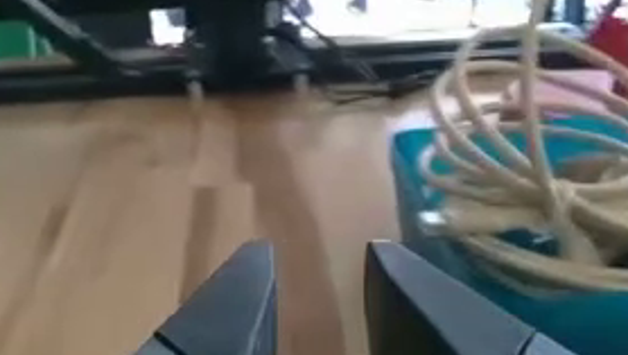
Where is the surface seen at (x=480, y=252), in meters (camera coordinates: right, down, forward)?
(0.080, 0.036, 0.366)

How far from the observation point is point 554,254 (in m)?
0.368

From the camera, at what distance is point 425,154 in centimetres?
42.2

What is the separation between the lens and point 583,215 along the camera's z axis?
0.348m

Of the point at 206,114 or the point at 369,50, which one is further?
the point at 369,50

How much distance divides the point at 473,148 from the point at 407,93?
1.184 feet

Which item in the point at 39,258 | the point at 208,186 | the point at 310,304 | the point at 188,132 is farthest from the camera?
the point at 188,132

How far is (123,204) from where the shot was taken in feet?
1.732

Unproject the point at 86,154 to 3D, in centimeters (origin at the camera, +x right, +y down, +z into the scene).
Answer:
(-19.4, -1.9, 61.3)

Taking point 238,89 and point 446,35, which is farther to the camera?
point 446,35

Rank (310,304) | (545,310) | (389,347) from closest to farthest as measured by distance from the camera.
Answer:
(389,347), (545,310), (310,304)

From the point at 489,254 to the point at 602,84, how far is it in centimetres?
34.9

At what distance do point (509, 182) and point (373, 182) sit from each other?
0.658 feet

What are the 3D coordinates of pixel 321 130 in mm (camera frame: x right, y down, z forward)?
(6, -42, 644)

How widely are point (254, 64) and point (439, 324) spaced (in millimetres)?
683

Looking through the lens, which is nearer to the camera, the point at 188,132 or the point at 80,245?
the point at 80,245

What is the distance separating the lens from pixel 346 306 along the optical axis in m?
0.411

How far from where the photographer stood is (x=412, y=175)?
1.375ft

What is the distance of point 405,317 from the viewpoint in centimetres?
8.7

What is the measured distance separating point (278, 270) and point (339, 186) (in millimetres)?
119

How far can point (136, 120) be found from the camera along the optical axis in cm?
68.2

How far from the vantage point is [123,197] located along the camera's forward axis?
53.6cm

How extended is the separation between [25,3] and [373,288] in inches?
27.82
